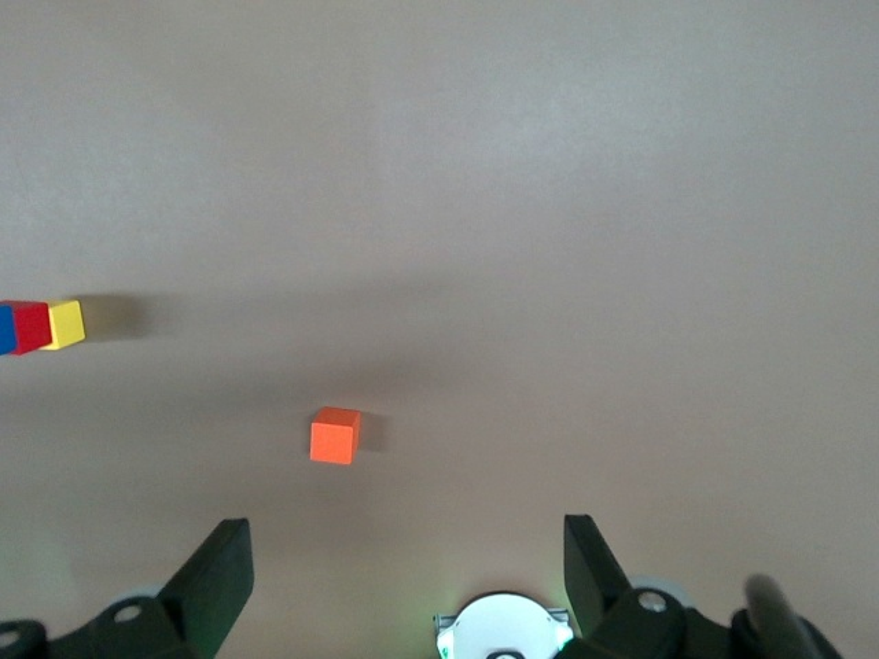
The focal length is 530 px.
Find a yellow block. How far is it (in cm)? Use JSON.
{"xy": [65, 312], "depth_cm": 62.7}
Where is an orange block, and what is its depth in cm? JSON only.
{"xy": [334, 426], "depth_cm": 62.4}
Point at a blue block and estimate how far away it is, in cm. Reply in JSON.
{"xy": [7, 321], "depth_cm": 54.9}
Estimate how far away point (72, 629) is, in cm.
78.5
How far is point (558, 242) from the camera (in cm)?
60.7
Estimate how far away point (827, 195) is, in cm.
58.0
